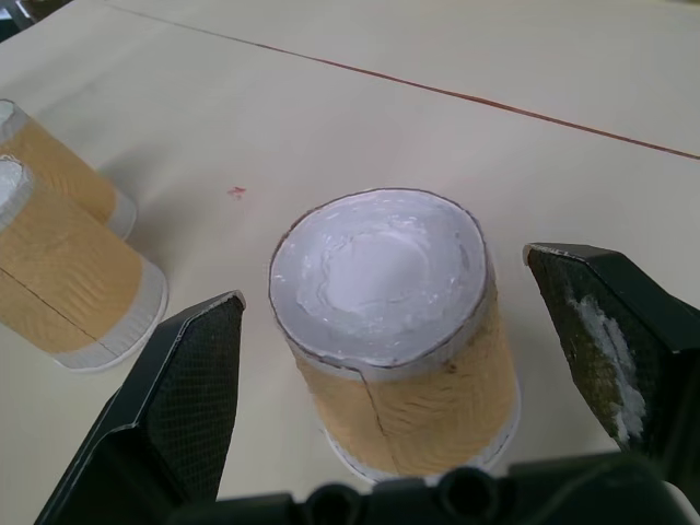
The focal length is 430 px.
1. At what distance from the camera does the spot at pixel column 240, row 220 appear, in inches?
The camera is 9.6 in from the spot at pixel column 240, row 220.
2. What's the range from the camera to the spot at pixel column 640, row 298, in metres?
That's 0.065 m.
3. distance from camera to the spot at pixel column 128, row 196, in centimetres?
27.2 cm from the camera.
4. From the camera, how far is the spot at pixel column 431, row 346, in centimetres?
The spot at pixel column 431, row 346 sits about 9.0 cm away.
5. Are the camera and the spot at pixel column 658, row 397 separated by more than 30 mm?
Yes.
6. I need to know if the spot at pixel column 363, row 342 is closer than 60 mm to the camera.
No.
